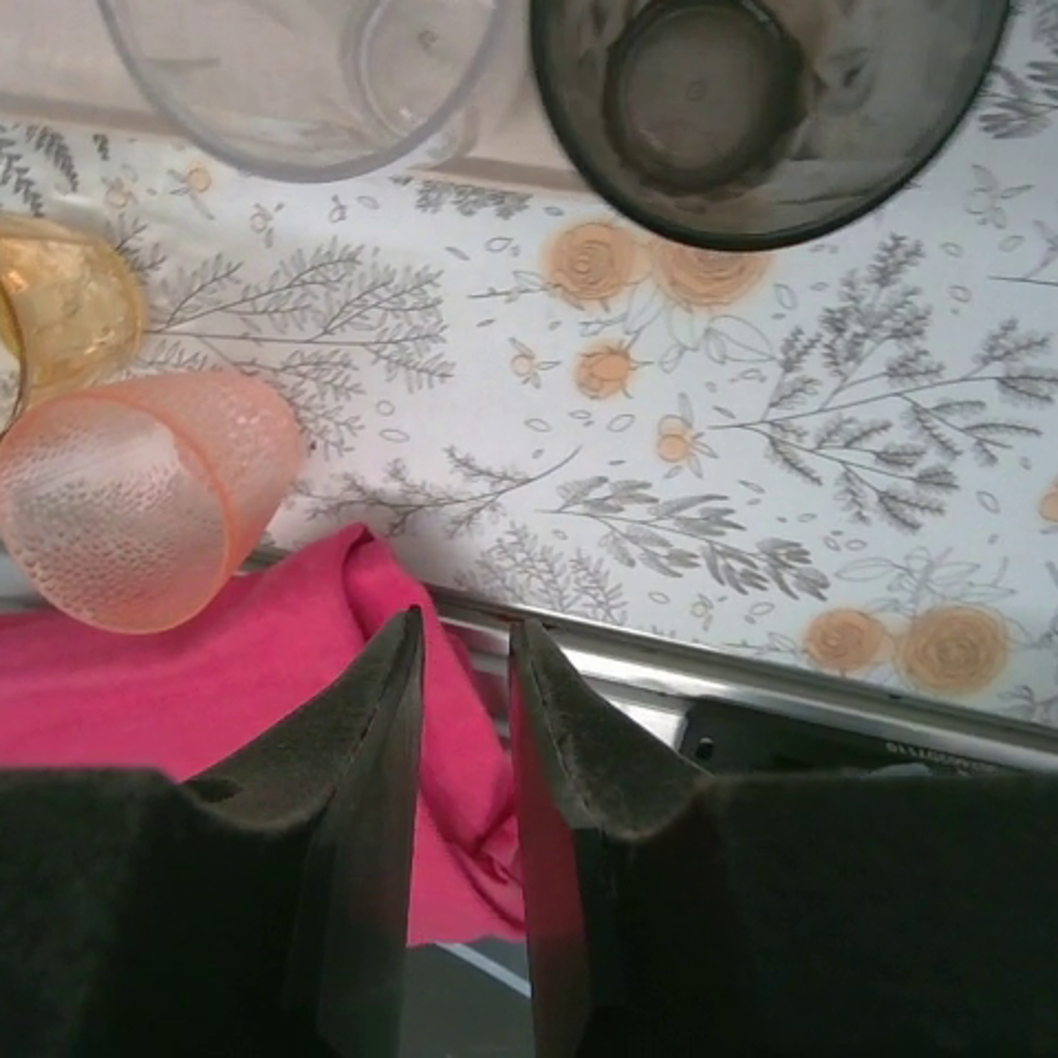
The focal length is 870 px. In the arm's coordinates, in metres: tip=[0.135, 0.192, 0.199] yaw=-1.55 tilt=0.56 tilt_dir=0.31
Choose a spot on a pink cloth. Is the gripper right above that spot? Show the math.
Pink cloth: at (27, 688)
Going straight down, the gripper lands at: (564, 411)
Offset right in the picture ≈ -0.203 m
Offset up in the picture ≈ -0.107 m
Picture right, in the arm's axes = (cos(yaw), sin(yaw)) = (cos(-1.55), sin(-1.55)) = (0.021, -1.000)
Picture up, in the arm's axes = (-sin(yaw), cos(yaw)) = (1.000, 0.021)
Move = offset right × picture right + offset up × picture up = -0.203 × (0.021, -1.000) + (-0.107) × (1.000, 0.021) = (-0.111, 0.201) m
Target = tip + move = (0.135, 0.192) + (-0.111, 0.201) = (0.024, 0.393) m
Distance to move = √((-0.111)² + 0.201²) = 0.230 m
Lined up (within 0.02 m)? 0.230 ≥ 0.02, so no
